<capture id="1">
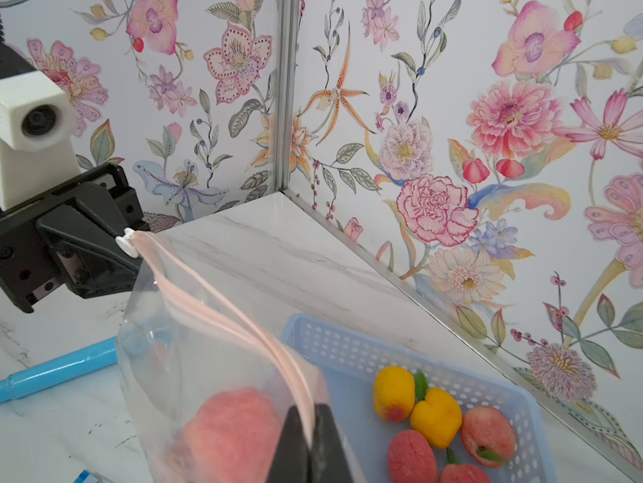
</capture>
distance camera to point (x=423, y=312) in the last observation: 64.4 centimeters.
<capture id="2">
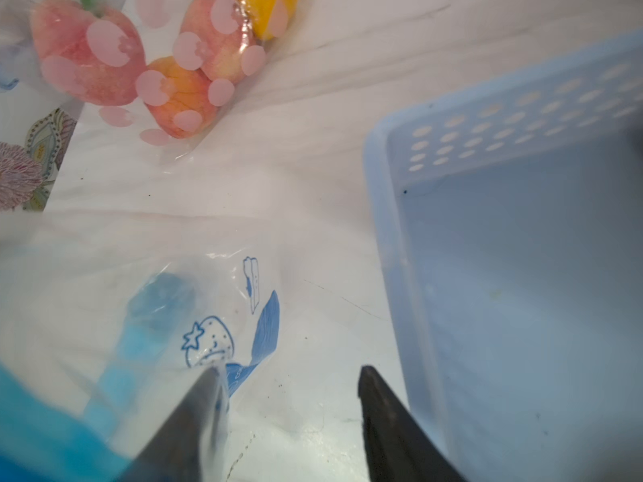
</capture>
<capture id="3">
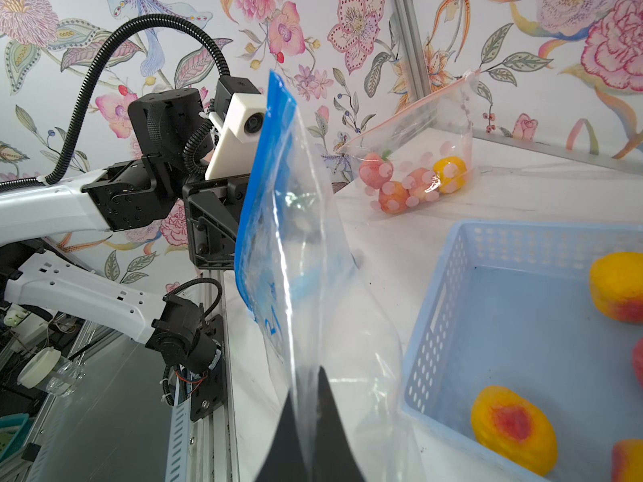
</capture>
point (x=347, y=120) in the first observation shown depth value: 71.5 centimeters.
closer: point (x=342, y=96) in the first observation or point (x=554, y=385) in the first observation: Point (x=554, y=385) in the first observation.
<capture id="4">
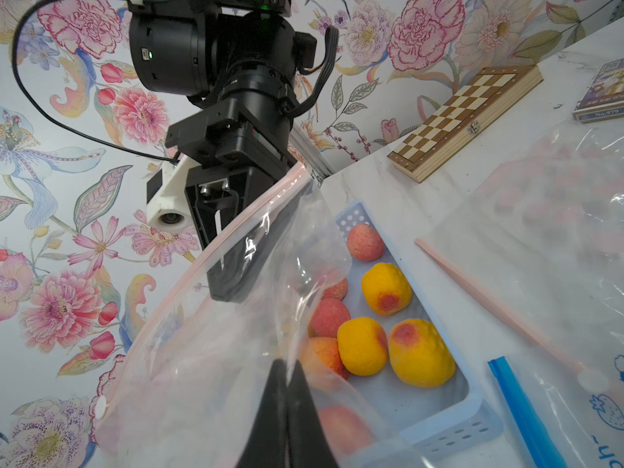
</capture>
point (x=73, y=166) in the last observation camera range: 46.1 centimeters.
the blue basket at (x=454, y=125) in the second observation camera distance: 13.5 centimeters.
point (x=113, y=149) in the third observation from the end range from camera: 29.3 centimeters.
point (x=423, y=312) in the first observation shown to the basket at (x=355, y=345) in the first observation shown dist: 21.2 centimeters.
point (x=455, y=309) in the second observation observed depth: 18.7 centimeters.
